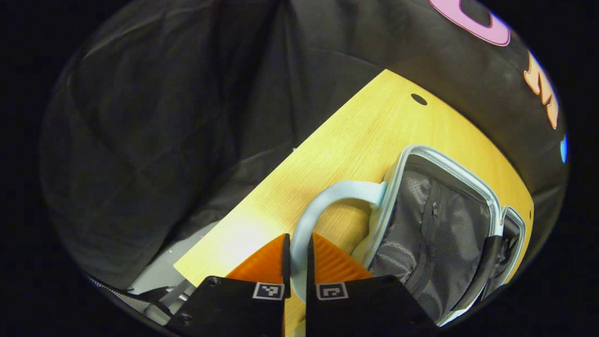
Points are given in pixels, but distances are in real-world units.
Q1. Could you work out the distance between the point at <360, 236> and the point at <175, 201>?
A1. Approx. 59.4 cm.

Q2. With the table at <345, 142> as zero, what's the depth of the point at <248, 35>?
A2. Approx. 7.4 cm.

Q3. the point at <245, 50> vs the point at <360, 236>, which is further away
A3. The point at <245, 50>.

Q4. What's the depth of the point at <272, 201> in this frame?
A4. Approx. 19.1 cm.

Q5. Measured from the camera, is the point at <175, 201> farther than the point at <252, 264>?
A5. Yes.

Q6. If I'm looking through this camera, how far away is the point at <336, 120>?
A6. Approx. 28.3 cm.

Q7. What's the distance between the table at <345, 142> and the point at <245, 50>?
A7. Approx. 40.3 cm.

